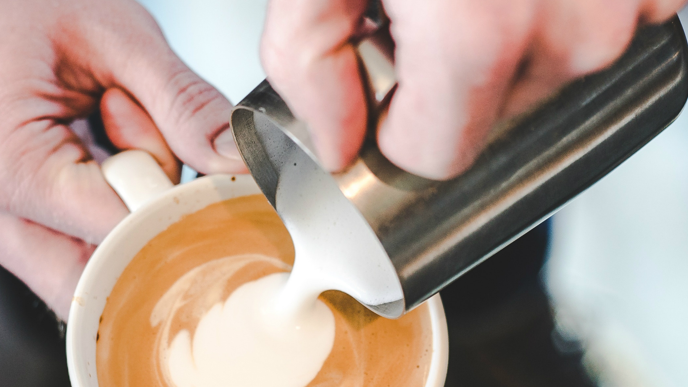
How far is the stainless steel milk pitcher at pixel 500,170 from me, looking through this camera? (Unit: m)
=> 0.198 m
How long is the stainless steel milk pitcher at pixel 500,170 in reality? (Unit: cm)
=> 9.5 cm
